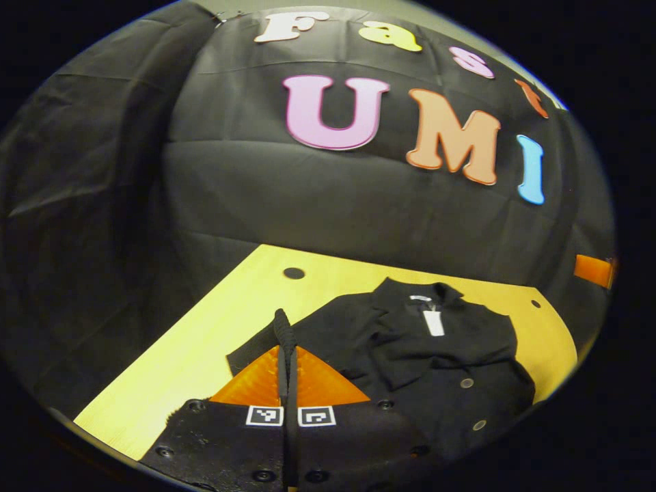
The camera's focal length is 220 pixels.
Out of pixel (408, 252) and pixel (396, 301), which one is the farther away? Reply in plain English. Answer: That would be pixel (408, 252).
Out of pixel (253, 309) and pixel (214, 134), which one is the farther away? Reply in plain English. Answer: That would be pixel (214, 134).
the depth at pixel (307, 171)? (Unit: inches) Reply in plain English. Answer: Close to 22.2 in.
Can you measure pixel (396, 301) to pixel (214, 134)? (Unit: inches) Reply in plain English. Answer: The distance is about 28.2 in.
